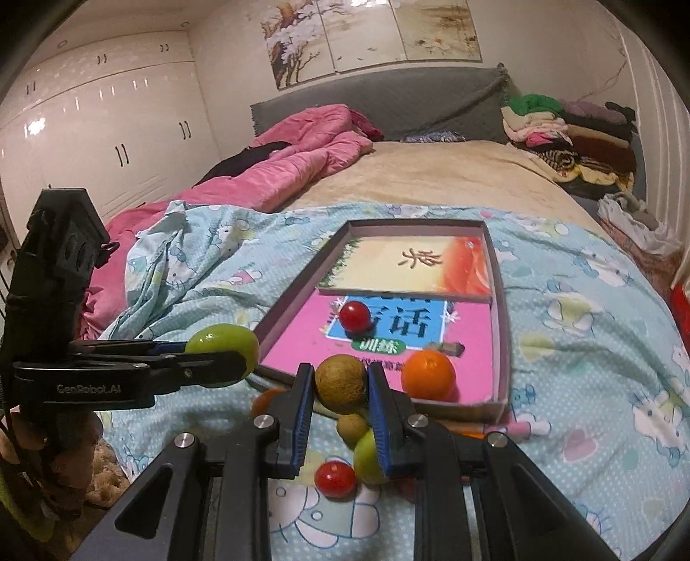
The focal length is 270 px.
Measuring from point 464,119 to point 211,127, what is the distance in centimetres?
251.7

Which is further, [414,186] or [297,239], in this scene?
[414,186]

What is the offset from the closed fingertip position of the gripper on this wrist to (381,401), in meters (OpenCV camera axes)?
(0.013, -0.001, -0.039)

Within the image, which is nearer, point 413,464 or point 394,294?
point 413,464

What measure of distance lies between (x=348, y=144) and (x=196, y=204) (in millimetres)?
916

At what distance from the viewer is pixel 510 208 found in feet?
1.473

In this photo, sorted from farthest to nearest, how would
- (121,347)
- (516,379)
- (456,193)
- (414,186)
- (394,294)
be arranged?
(414,186) → (456,193) → (394,294) → (516,379) → (121,347)

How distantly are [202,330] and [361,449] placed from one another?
131mm

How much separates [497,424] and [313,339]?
0.188 m

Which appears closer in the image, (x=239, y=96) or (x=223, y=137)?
(x=239, y=96)

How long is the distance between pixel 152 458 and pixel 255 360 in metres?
0.173

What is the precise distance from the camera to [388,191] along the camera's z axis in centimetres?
61.6

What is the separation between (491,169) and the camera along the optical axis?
0.698 meters

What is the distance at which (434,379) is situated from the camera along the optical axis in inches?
6.40

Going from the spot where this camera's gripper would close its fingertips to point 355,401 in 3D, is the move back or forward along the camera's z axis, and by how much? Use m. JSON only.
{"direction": "back", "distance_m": 0.023}

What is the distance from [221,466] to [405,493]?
0.138 meters

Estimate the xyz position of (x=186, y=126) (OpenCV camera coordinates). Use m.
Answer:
(-1.603, -1.802, 1.910)

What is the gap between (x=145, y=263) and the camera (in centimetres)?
36.7

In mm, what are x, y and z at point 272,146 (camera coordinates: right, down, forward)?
(-417, -934, 1345)

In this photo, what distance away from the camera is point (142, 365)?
9.0 cm

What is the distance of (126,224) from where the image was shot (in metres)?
0.793

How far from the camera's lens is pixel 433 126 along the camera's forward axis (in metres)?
1.517

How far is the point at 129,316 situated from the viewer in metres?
0.311

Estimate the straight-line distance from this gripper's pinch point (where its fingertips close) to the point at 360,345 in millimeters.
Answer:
118

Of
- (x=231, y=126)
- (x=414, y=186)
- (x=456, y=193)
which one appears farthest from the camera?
(x=231, y=126)

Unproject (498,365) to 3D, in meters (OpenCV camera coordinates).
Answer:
(0.123, 0.049, 0.178)

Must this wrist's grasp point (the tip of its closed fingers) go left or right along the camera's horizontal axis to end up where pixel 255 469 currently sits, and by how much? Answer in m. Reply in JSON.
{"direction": "left", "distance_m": 0.024}
